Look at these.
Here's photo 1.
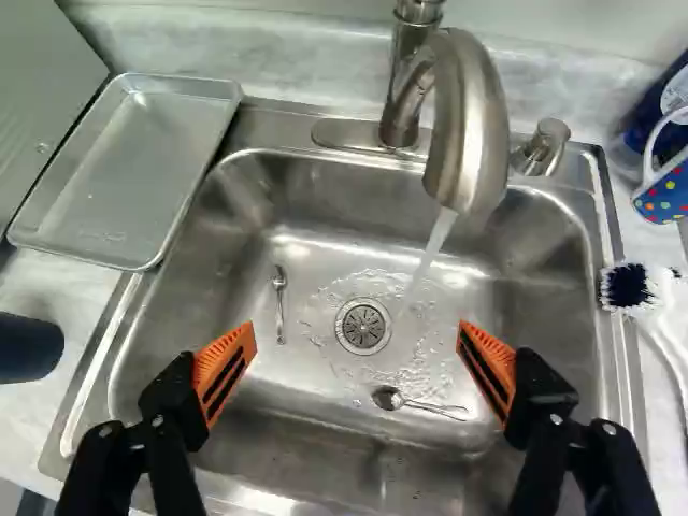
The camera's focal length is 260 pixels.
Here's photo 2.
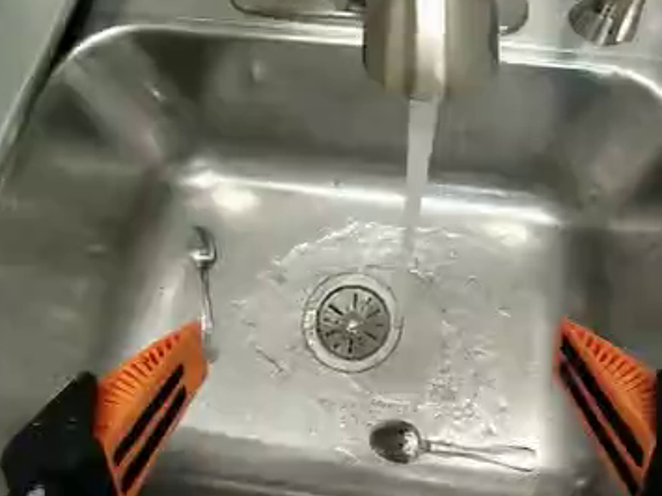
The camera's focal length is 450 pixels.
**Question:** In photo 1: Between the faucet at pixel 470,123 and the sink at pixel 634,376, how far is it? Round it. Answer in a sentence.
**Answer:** The straight-line distance between the sink at pixel 634,376 and the faucet at pixel 470,123 is 34 cm.

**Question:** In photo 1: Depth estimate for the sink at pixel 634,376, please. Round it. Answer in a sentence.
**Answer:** In camera coordinates, the sink at pixel 634,376 has a depth of 27 cm.

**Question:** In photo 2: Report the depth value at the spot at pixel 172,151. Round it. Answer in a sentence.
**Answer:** The estimated depth of the spot at pixel 172,151 from the camera is 53 cm.

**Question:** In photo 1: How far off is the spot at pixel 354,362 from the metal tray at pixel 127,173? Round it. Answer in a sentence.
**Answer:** The real-world distance between the metal tray at pixel 127,173 and the spot at pixel 354,362 is approximately 48 cm.

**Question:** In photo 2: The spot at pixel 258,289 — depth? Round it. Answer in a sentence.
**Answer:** The spot at pixel 258,289 appears at a camera distance of 54 cm.

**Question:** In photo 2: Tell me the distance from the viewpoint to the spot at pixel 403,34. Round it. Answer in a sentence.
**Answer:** The distance between the lens and the spot at pixel 403,34 is 15 cm.

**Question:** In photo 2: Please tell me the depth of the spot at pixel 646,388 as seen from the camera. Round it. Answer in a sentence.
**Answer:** The distance between the lens and the spot at pixel 646,388 is 12 cm.

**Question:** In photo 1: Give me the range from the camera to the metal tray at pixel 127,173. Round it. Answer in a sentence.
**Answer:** Along the camera's viewing axis, the metal tray at pixel 127,173 is 38 cm out.

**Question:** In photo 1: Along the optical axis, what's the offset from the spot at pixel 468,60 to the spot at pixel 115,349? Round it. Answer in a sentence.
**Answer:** Seen from the camera, the spot at pixel 115,349 lies further off than the spot at pixel 468,60 by about 15 cm.

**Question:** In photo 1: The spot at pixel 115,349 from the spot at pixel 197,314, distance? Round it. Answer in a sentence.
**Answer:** As the crow flies, the spot at pixel 115,349 to the spot at pixel 197,314 is 11 cm.

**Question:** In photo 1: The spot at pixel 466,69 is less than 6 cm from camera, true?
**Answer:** nope

